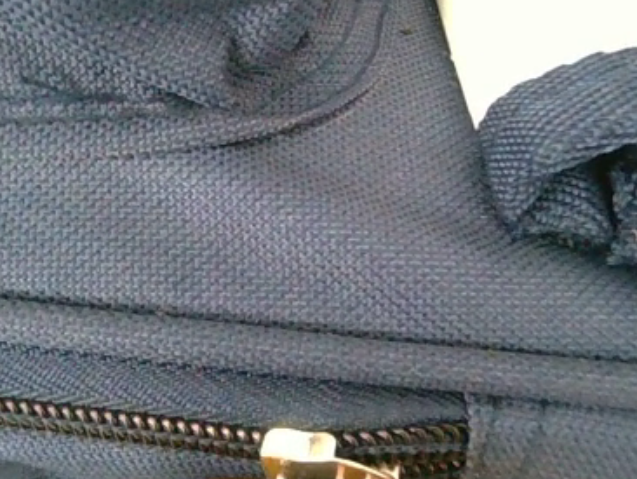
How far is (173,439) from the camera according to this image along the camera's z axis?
0.078m

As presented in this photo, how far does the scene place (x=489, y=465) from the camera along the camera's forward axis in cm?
7.5

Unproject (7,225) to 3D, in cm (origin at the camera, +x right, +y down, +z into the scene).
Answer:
(-3.3, -0.2, 7.3)

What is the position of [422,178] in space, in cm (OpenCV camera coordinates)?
(1.2, -0.7, 8.0)

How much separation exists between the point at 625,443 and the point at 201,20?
0.063m

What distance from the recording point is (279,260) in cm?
7.3

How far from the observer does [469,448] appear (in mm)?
73

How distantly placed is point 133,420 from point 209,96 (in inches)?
1.48

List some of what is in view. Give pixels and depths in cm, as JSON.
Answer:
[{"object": "closed zipper", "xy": [18, 418], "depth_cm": 7.8}]

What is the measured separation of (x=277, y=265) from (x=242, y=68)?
22 mm

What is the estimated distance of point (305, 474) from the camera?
2.89 inches

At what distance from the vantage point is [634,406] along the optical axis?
0.238ft

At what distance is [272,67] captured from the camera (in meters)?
0.076

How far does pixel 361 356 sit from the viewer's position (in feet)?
0.238

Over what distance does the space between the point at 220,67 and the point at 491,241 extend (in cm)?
3.5
